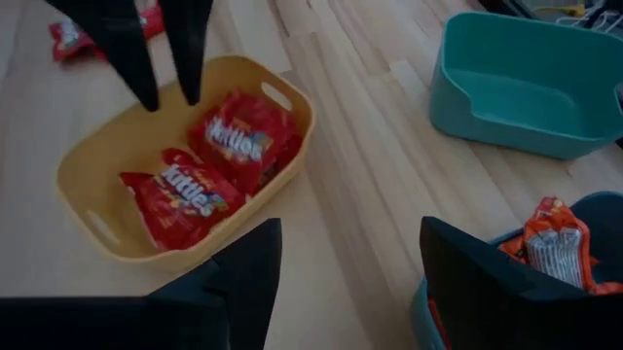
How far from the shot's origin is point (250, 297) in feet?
0.244

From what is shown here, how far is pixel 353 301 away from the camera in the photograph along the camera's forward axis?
0.689 feet

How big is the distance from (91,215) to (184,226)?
0.055 metres

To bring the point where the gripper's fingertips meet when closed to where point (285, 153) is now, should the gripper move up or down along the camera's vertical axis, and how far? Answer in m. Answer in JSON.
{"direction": "up", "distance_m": 0.037}

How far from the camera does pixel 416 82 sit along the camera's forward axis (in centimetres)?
31.4

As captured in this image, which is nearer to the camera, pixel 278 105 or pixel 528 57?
pixel 278 105

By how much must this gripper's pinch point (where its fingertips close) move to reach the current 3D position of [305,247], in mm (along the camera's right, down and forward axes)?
(-17, 32, 119)

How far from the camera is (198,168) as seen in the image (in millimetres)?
234

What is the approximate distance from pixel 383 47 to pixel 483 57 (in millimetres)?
99

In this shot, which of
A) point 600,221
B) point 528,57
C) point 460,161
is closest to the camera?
point 600,221

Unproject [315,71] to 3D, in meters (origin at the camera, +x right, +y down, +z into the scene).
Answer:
(0.001, -0.107, 0.319)

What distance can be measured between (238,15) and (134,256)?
29.2 cm

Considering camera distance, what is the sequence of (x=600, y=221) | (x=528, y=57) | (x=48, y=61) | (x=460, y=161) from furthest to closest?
1. (x=48, y=61)
2. (x=528, y=57)
3. (x=460, y=161)
4. (x=600, y=221)

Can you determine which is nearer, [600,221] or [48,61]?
[600,221]

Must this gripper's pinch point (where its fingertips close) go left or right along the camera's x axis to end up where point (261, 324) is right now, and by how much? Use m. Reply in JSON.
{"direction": "left", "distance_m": 0.024}

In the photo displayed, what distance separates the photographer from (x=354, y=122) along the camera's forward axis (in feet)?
0.941

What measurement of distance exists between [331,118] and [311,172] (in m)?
0.061

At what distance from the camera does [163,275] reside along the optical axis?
8.53 inches

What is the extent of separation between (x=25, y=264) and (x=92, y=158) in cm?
9.1

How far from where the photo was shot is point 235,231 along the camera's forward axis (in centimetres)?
23.2

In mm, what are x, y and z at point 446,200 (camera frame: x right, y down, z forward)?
(103, 18, 249)

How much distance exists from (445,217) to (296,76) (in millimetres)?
191

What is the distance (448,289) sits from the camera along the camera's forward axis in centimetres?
8.5

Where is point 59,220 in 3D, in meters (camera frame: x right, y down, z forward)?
(-0.191, 0.032, 0.236)

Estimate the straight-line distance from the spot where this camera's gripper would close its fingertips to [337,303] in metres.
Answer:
0.119

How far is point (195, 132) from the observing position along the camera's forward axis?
0.257 meters

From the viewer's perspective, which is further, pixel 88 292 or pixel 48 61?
pixel 48 61
